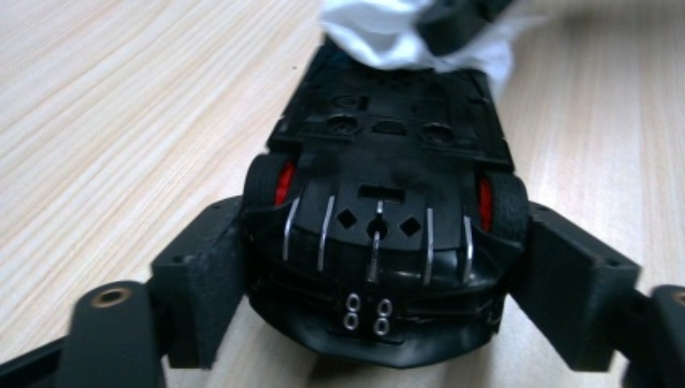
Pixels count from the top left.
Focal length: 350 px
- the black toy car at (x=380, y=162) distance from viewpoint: 78 millimeters
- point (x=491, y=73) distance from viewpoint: 113 millimeters
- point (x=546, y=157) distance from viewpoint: 142 millimeters
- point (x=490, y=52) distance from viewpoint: 112 millimeters
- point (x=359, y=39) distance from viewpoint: 101 millimeters
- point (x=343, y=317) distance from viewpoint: 71 millimeters
